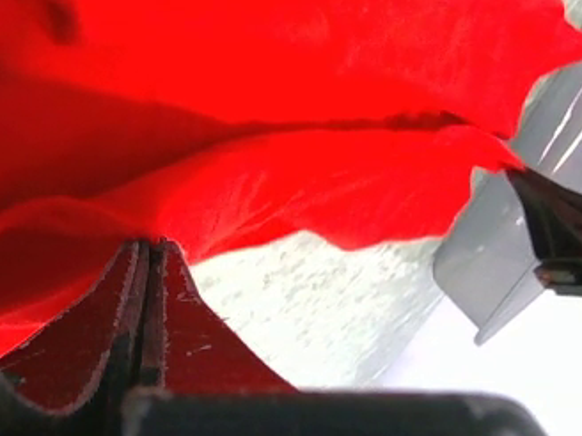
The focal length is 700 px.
[request] Which object has the greater depth, the surface at x=284, y=80 or the cloth at x=61, y=7?
[reply] I think the surface at x=284, y=80.
[request] Measure the cloth at x=61, y=7 to the surface at x=73, y=341, straight line. Give it in m.
[reply] Close to 0.102 metres.
[request] From this vantage point, how far off is the surface at x=300, y=36 in m?
[reply] The camera is 0.247 metres from the surface at x=300, y=36.
[request] How far is the surface at x=494, y=190 from me, looking through this camera in m?
[reply] I'd say 0.739 metres.
[request] How far is the surface at x=153, y=261 from me, looking through this camera in m?
[reply] Roughly 0.126 metres.
[request] which one is more distant the surface at x=73, y=341 or the surface at x=61, y=140
[reply] The farther one is the surface at x=61, y=140.
[request] Could you estimate how far the surface at x=94, y=156 is from the camera in m?
[reply] Around 0.226 metres.
